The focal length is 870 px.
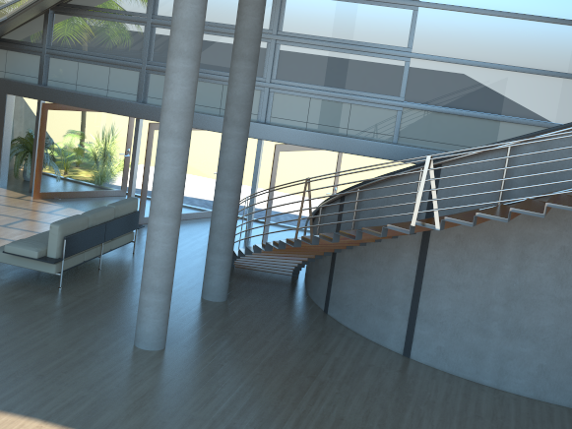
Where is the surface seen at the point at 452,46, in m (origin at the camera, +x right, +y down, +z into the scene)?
(2.90, -2.93, 15.24)

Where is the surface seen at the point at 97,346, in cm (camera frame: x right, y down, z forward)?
(-221, 155, 1025)

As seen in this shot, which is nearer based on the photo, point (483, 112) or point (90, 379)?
point (90, 379)

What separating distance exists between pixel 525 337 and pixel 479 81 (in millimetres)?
6059

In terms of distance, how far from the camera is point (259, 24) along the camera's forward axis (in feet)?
39.0

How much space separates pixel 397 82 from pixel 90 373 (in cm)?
836

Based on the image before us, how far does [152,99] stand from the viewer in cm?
1675

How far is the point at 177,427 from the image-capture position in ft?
28.0

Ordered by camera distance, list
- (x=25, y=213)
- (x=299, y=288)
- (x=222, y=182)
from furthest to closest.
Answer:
(x=25, y=213) > (x=299, y=288) > (x=222, y=182)

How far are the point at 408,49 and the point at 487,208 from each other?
5.62m

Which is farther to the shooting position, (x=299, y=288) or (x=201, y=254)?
(x=201, y=254)

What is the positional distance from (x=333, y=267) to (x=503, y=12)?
5.71 m

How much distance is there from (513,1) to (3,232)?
9560 millimetres

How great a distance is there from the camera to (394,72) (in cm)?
1549

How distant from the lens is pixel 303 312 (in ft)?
41.7

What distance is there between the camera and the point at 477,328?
10837mm

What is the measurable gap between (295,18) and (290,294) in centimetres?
527

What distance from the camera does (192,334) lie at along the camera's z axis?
11.1m

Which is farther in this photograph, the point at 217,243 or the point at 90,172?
the point at 90,172

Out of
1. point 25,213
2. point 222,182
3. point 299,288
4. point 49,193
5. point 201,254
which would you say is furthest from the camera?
point 49,193

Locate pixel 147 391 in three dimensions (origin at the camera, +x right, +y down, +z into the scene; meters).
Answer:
(-1.46, 1.86, 9.25)

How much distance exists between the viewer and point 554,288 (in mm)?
10394

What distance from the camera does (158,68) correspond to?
16.6m
